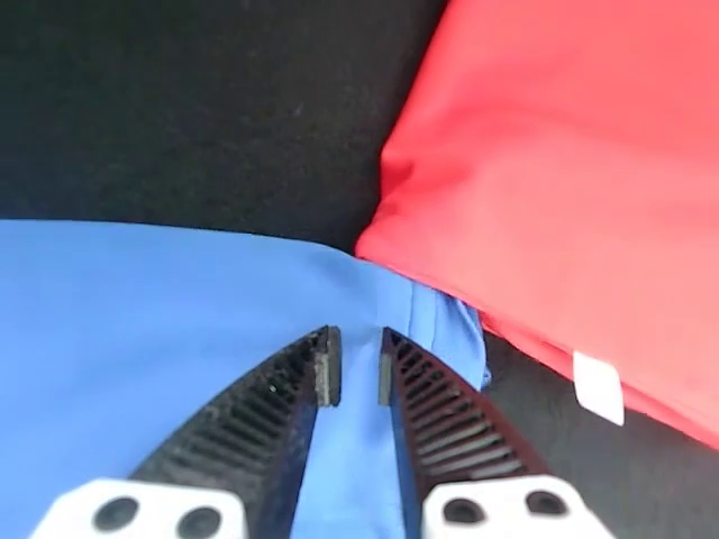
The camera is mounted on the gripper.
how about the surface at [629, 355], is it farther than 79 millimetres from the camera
yes

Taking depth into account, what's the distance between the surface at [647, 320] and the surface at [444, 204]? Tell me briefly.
75 millimetres or so.

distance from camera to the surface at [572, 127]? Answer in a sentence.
It's 162 millimetres away.

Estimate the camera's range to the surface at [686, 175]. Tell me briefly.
Maybe 163 millimetres.

